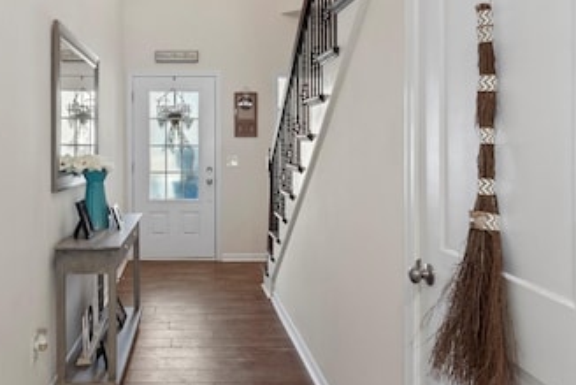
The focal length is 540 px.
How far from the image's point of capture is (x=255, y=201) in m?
6.26

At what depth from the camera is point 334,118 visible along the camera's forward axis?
2.63m

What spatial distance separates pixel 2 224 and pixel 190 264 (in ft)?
13.4

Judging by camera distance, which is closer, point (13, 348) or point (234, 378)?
point (13, 348)

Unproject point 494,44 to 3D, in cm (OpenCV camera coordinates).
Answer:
(48, -35, 134)

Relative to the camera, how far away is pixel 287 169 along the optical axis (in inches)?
160

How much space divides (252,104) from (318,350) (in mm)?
3701

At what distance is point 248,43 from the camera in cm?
615

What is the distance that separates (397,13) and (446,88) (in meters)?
0.44

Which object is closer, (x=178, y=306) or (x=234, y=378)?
(x=234, y=378)

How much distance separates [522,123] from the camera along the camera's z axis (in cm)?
128

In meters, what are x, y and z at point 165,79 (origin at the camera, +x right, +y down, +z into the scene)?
(-1.42, -1.30, 6.00)

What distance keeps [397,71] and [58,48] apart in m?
1.77

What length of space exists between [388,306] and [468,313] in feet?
2.17

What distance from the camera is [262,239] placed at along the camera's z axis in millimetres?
6325

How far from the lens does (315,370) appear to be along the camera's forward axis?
3063mm

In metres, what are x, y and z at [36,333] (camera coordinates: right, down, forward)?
(-1.15, 0.64, 2.36)

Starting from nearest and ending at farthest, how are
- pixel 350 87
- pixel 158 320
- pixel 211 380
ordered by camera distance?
pixel 350 87
pixel 211 380
pixel 158 320

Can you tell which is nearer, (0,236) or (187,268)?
(0,236)

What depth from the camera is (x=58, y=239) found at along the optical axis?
2743 mm

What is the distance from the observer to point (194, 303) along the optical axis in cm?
447

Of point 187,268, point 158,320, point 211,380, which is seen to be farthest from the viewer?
point 187,268

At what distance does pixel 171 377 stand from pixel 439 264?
1942 millimetres
